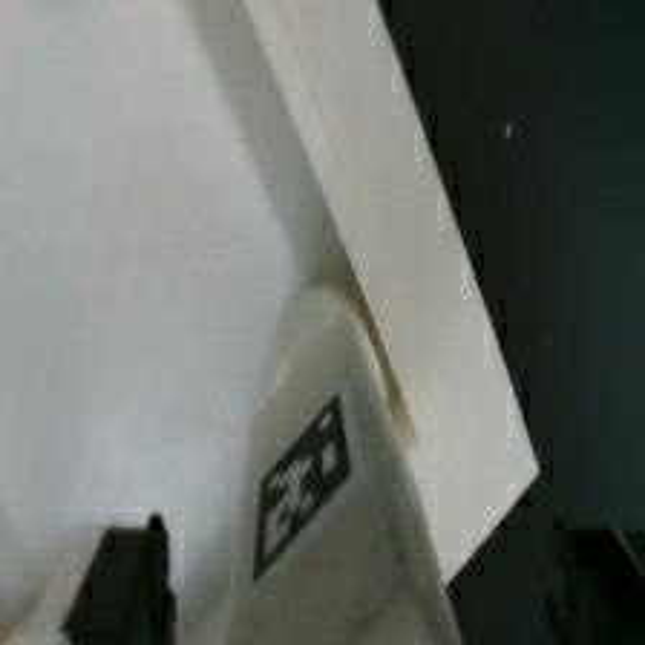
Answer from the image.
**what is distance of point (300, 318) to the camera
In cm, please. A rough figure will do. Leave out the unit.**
13

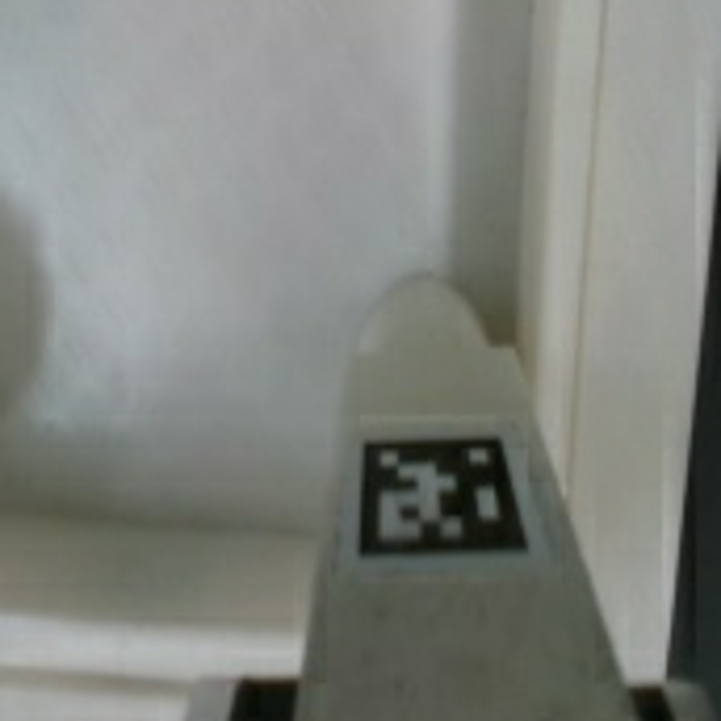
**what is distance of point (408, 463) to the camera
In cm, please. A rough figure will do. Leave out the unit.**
9

